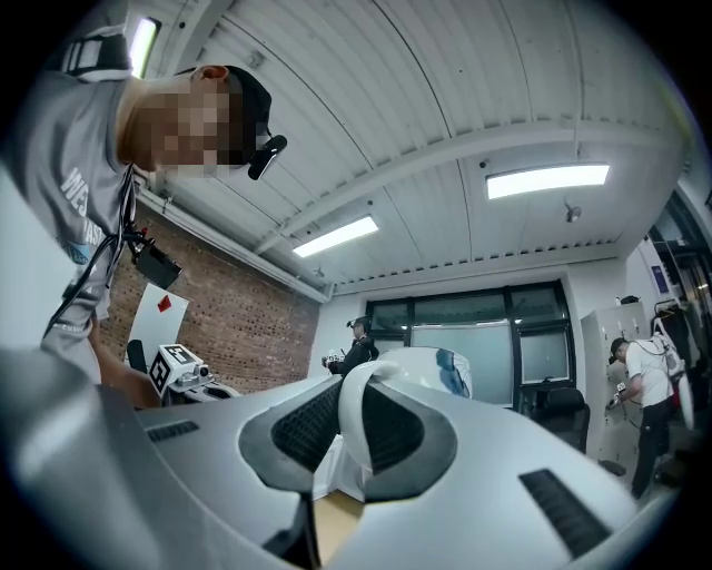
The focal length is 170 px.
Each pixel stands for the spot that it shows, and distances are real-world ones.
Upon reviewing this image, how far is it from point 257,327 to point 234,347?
1.785ft

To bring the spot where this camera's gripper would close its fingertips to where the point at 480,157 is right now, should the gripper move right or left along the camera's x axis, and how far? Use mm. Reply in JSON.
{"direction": "right", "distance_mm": 1122}

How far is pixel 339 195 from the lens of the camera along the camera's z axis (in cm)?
154.7

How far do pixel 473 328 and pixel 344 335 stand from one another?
2.40 m

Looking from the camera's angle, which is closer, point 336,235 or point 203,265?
point 336,235

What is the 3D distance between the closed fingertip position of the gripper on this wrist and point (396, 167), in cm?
158.4

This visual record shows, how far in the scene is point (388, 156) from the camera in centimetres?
125.9

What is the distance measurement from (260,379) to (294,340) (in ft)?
3.36

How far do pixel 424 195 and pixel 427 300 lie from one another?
6.736 feet

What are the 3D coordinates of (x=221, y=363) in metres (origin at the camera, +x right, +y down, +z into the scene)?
(-2.091, 1.136, 2.185)

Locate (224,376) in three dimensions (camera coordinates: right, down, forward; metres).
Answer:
(-2.074, 1.362, 2.167)

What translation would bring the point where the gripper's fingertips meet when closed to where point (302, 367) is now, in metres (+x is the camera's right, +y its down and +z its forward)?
(-1.100, 1.602, 3.334)

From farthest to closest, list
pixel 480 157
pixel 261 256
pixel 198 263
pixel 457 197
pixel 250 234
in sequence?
pixel 261 256 > pixel 250 234 > pixel 198 263 > pixel 457 197 > pixel 480 157

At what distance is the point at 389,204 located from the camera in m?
1.74

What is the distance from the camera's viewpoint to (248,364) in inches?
100.14

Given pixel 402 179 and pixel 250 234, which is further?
pixel 250 234

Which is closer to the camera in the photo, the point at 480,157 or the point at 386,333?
the point at 480,157

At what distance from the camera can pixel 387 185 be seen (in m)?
1.54

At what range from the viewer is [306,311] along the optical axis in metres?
3.76

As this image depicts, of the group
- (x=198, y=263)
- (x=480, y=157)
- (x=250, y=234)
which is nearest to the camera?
(x=480, y=157)

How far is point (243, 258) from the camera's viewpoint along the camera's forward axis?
8.289 ft

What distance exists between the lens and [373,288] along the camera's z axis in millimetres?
3352

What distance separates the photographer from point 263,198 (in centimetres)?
186.8

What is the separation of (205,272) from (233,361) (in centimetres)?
151.2

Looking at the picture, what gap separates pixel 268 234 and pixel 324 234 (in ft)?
4.21

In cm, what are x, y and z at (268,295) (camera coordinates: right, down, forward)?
(-161.5, 5.9, 305.0)

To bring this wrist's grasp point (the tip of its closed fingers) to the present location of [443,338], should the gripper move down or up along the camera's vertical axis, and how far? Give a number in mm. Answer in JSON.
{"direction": "down", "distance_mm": 740}
